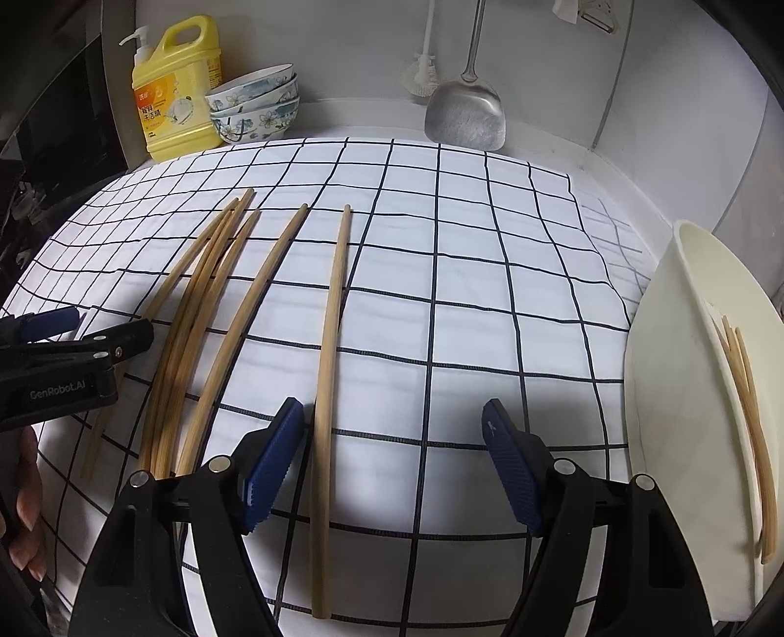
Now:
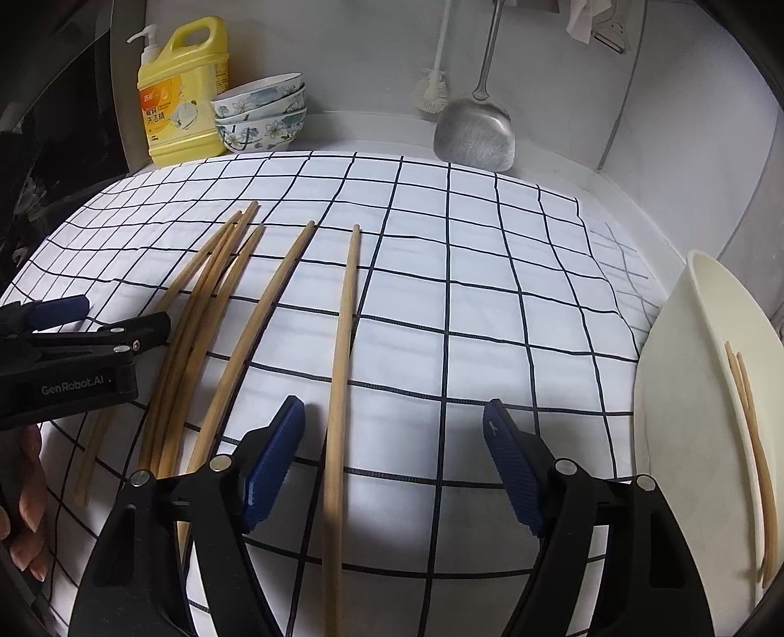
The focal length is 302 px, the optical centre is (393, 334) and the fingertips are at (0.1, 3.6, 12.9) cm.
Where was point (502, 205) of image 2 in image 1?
[492, 182]
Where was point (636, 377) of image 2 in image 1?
[627, 346]
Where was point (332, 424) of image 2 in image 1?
[321, 389]
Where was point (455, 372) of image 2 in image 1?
[442, 338]
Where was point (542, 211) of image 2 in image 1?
[533, 188]
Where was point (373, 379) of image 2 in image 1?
[362, 346]
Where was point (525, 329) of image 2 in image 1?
[512, 298]
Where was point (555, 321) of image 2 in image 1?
[543, 290]
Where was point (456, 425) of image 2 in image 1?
[442, 388]
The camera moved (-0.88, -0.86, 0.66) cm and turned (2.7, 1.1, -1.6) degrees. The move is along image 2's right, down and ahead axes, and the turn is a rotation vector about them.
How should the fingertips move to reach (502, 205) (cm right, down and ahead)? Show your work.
In image 1: (492, 182)
Lens distortion: too large to triangulate
Estimated depth ≈ 24.6 cm
Right of the camera ≈ 10.0 cm
Down from the camera ≈ -11.9 cm
From the fingertips = (right, down, depth) - fingertips = (10.0, -11.9, 24.6) - (0.1, 3.6, 12.9) = (9.9, -15.5, 11.7) cm
Between the fingers? no
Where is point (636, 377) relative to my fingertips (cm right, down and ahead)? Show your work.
In image 1: (627, 346)
Lens distortion: too large to triangulate
Estimated depth ≈ 14.0 cm
Right of the camera ≈ 15.0 cm
Down from the camera ≈ 2.6 cm
From the fingertips = (right, down, depth) - fingertips = (15.0, 2.6, 14.0) - (0.1, 3.6, 12.9) = (14.9, -1.0, 1.1) cm
Between the fingers? no
